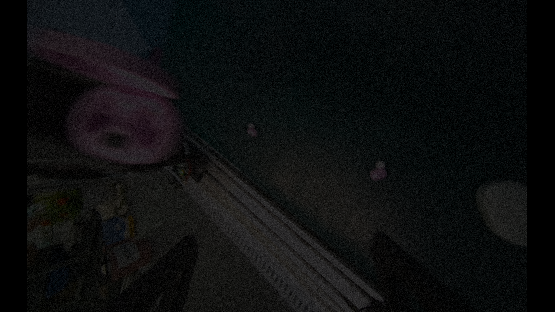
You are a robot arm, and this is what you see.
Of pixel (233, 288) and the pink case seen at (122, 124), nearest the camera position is the pink case seen at (122, 124).
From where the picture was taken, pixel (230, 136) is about 16 inches away.
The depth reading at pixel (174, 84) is 4 inches.
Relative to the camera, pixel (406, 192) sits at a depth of 10 inches.
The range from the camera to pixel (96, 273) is 20 inches.
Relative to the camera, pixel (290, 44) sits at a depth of 14 inches.
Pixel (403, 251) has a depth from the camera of 3 inches.
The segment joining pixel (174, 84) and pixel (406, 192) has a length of 12 inches.
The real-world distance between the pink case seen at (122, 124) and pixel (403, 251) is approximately 6 inches.
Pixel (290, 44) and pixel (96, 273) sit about 30 inches from each other.
